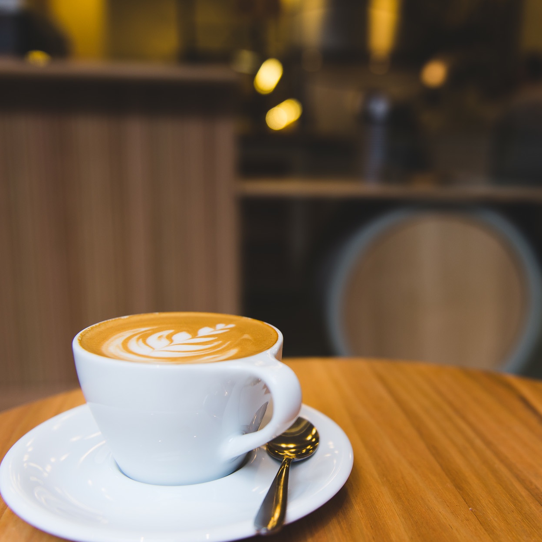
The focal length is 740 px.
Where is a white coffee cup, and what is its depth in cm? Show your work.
Location: (187, 412)
Edges: (93, 414), (299, 408)
Size in the image = √((299 - 93)² + (414 - 408)²) = 206 px
True size ≈ 8.8 cm
Depth = focal length × true size / size in the image = 740 × 8.8 / 206 = 31.6 cm
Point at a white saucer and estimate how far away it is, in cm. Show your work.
Location: (144, 511)
Edges: (0, 487), (338, 490)
Size in the image = √((338 - 0)² + (490 - 487)²) = 338 px
True size ≈ 14.5 cm
Depth = focal length × true size / size in the image = 740 × 14.5 / 338 = 31.7 cm
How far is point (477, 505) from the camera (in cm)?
33.3
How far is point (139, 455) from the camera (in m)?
0.322
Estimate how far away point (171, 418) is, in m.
0.312
